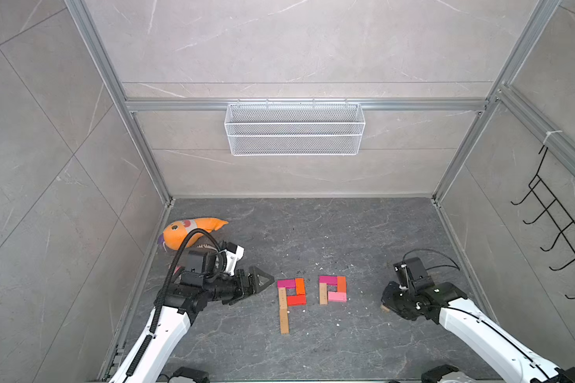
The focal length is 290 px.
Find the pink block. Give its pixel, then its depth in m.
(333, 296), 0.928 m
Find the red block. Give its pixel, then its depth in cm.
(299, 298), 93.4 cm
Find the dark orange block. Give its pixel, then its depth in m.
(341, 282), 0.965 m
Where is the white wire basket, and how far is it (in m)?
(278, 134), 0.952 m
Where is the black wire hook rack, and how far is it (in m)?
(550, 204), 0.737 m
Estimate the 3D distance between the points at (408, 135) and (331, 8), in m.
0.51
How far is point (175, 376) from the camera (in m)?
0.65
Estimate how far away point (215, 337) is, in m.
0.86
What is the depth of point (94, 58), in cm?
80.8
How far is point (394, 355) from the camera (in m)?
0.83
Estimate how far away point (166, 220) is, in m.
1.18
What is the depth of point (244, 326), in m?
0.88
